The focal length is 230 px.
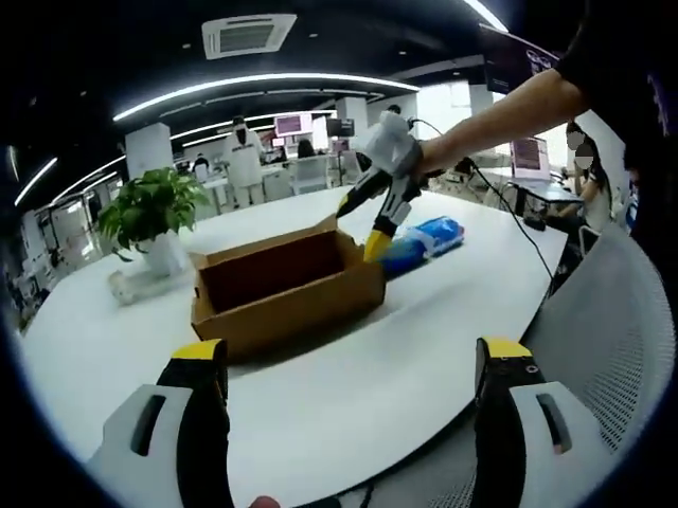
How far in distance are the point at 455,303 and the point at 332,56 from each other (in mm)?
4869

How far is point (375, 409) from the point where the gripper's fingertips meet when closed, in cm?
15.8

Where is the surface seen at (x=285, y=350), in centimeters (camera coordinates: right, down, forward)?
(-9.1, 15.1, 28.9)

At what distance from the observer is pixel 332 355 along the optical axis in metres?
0.281

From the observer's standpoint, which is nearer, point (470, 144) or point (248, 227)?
point (470, 144)

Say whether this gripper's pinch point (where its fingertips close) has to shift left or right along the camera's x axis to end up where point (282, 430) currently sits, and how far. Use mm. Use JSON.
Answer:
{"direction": "left", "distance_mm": 71}

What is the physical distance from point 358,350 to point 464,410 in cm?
16.5

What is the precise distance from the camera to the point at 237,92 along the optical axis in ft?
12.813

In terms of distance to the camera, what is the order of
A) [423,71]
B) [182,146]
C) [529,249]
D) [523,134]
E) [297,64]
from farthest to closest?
[182,146] → [423,71] → [297,64] → [529,249] → [523,134]

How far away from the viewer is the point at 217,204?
2924mm

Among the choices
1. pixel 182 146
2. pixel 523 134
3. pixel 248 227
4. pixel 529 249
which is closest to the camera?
pixel 523 134

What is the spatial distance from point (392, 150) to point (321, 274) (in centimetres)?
29.0

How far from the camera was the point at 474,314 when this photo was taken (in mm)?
317

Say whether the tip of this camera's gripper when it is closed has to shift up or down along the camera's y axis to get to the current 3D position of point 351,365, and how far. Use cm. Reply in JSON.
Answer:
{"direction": "down", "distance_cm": 10.6}

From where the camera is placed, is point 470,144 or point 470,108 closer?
point 470,144

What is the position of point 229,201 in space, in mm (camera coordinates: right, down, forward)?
(-1816, -670, 3042)

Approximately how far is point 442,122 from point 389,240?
5875 mm

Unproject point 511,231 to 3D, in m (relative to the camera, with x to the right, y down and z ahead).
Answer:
(0.528, -0.046, 0.590)

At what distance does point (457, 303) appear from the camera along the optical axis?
349mm

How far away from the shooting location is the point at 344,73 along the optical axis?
3.990 meters

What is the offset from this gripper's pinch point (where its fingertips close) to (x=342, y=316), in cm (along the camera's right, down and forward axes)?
(-0.6, 6.0, 21.3)

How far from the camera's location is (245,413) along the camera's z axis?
19.3cm

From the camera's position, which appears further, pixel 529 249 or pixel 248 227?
pixel 248 227

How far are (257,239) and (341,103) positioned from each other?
6.825m

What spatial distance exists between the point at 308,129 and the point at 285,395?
375.5 centimetres

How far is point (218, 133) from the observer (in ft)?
17.306

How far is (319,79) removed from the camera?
14.332ft
